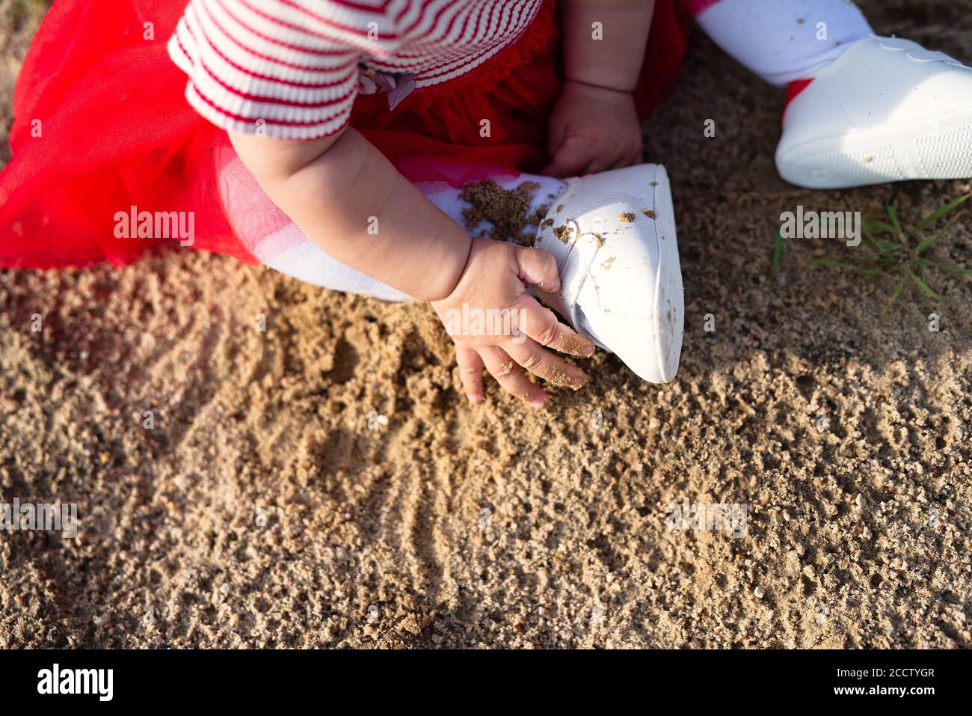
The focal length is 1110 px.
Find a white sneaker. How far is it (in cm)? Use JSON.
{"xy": [621, 265], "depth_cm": 53.8}
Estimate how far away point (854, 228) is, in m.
0.62
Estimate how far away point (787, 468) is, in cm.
57.3
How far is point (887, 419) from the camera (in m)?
0.58
